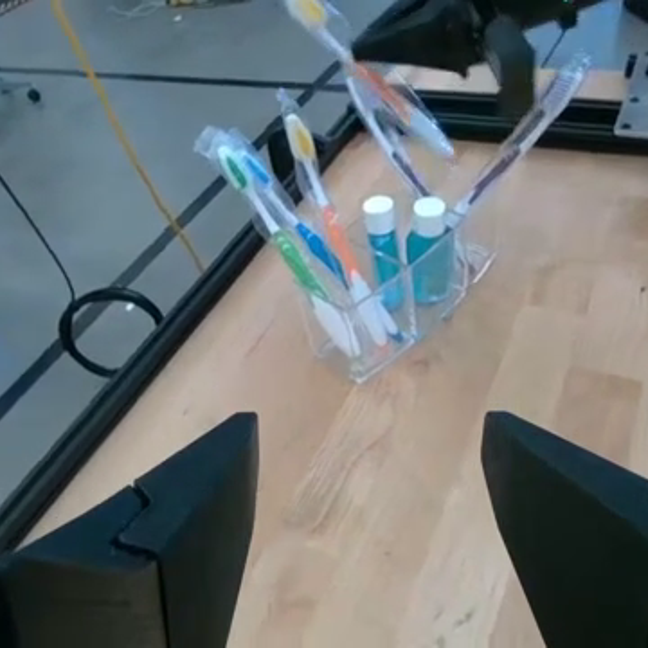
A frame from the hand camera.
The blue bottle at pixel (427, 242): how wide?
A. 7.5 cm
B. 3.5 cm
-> B
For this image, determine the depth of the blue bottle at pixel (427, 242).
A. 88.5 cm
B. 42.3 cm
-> B
